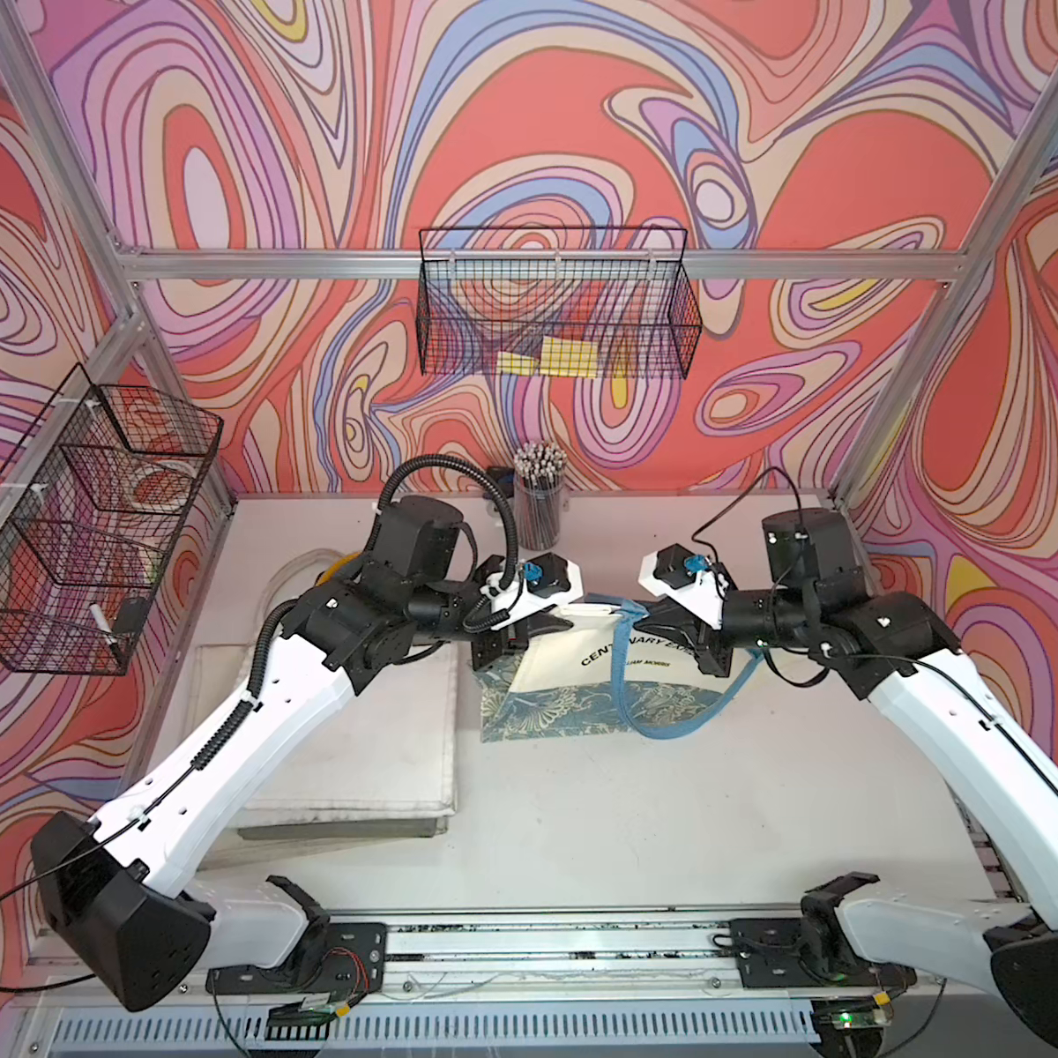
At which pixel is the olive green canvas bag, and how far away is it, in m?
(307, 829), 0.807 m
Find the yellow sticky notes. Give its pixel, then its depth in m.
(558, 356), 0.933 m
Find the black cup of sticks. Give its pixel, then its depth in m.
(541, 467), 1.017 m
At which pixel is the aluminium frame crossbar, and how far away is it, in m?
(198, 261), 0.910 m
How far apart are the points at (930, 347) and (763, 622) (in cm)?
69.6
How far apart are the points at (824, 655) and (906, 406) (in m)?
0.770
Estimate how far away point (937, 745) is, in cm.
47.0
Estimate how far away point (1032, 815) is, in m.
0.420
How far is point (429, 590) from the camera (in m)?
0.579
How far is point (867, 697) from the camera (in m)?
0.516
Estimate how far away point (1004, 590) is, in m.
0.865
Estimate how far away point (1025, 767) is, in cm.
43.7
